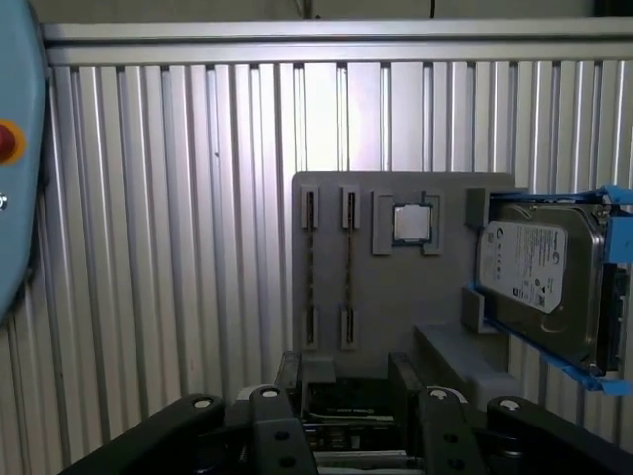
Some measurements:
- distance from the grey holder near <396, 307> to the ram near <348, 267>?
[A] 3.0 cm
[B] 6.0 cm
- B
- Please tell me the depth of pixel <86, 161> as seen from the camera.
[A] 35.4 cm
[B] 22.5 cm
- A
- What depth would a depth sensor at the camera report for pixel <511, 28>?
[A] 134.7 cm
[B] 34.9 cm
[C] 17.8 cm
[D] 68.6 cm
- B
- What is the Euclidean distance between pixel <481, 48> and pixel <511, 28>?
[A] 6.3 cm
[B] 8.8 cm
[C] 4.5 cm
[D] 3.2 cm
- D
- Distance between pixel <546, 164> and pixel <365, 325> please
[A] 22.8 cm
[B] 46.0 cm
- A
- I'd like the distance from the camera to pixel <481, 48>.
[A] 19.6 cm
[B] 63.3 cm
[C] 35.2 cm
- C
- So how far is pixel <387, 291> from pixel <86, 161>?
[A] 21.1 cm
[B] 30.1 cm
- B
